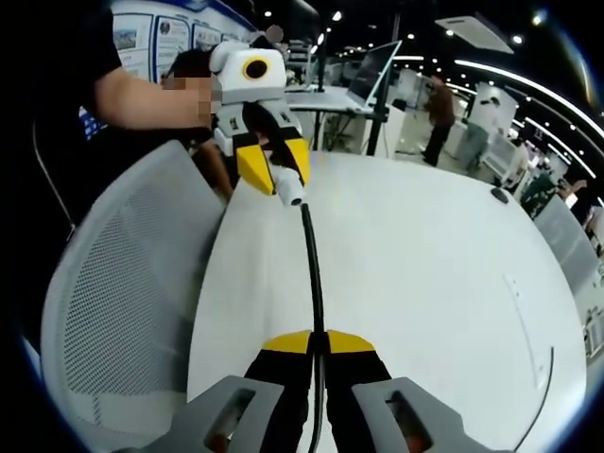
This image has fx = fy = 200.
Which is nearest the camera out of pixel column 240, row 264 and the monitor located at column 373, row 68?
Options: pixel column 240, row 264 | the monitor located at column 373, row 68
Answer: pixel column 240, row 264
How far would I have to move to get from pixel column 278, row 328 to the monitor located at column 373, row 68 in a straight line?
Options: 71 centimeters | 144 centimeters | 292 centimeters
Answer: 71 centimeters
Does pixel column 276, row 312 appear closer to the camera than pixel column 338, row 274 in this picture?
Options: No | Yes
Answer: Yes
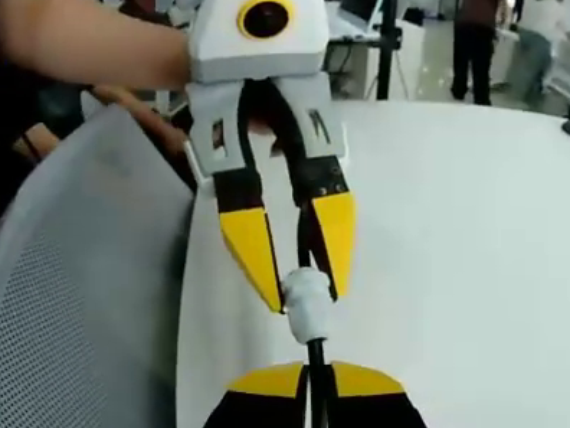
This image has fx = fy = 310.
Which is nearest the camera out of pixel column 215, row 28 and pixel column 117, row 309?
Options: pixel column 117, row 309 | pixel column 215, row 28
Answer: pixel column 215, row 28
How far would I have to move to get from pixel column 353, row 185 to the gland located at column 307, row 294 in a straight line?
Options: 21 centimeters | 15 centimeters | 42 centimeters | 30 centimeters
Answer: 30 centimeters
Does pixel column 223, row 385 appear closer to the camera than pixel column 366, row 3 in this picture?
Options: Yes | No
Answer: Yes
